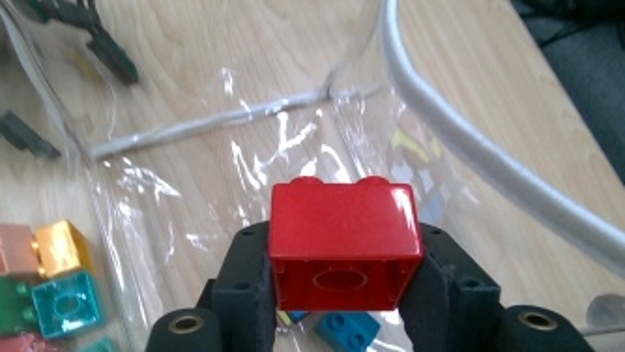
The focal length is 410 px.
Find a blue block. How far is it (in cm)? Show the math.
Position in the image: (66, 302)
Opposite edges: (38, 314), (96, 295)
Size in pixels = √((96 − 38)² + (314 − 295)²) = 61 px
Physical size ≈ 3.3 cm
Depth = focal length × physical size / size in pixels = 410 × 3.3 / 61 = 22.2 cm
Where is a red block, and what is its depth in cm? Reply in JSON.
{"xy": [345, 229], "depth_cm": 8.7}
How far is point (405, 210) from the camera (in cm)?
8.9
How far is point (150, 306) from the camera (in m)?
0.262
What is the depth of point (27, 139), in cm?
25.6
